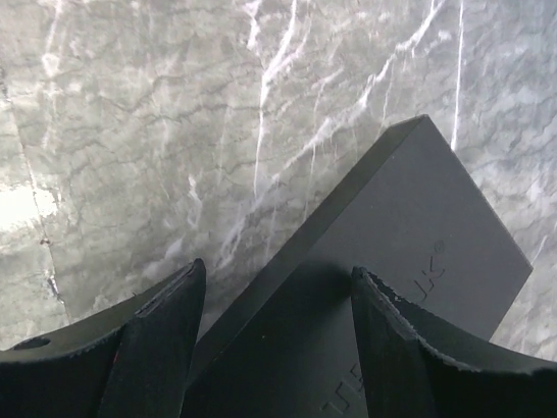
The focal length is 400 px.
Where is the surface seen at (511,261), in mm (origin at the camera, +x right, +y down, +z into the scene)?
(111, 25, 184)

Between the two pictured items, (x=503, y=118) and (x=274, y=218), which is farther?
(x=503, y=118)

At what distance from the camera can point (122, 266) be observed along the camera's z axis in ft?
0.472

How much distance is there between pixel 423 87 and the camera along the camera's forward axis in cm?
20.1

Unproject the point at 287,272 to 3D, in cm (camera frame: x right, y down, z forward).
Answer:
(0.3, 2.3, 14.5)

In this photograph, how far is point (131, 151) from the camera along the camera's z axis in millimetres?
147

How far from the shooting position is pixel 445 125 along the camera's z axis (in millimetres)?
205

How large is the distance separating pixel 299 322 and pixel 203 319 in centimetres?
3.8

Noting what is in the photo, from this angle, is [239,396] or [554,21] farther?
[554,21]

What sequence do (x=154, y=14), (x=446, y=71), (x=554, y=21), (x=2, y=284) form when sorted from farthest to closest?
1. (x=554, y=21)
2. (x=446, y=71)
3. (x=154, y=14)
4. (x=2, y=284)

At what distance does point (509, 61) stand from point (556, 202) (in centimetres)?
9.1

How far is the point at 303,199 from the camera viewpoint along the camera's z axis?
0.566ft

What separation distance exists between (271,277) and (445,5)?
170 mm

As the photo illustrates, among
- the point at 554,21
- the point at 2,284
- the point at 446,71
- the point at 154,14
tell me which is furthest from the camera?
the point at 554,21

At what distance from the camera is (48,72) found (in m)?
0.138

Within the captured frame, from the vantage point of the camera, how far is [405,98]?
19.6cm

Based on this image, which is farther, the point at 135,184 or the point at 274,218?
the point at 274,218

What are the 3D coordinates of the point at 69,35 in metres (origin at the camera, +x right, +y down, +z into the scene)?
(-0.071, -0.059, 0.140)

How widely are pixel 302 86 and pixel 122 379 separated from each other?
0.135 meters

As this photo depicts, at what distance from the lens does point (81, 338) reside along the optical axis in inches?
3.07

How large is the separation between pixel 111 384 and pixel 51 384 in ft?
0.066

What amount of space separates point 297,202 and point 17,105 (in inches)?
4.15

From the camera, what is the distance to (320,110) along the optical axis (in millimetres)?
177
